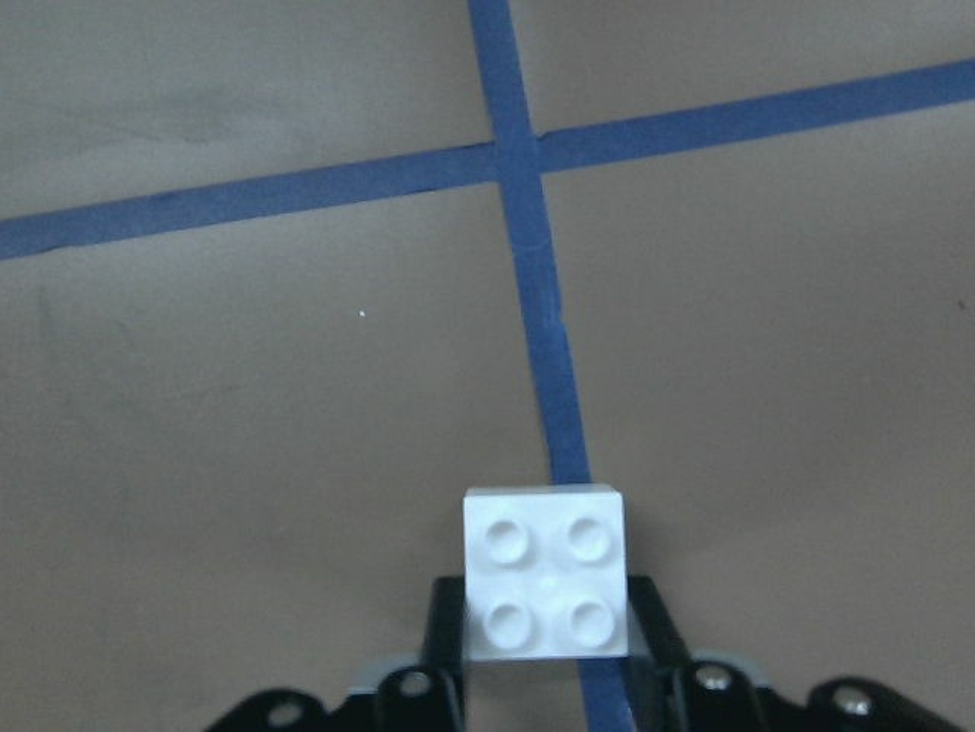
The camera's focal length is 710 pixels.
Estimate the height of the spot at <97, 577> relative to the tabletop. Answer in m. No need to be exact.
0.00 meters.
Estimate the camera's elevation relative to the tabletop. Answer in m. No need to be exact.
0.16 meters.
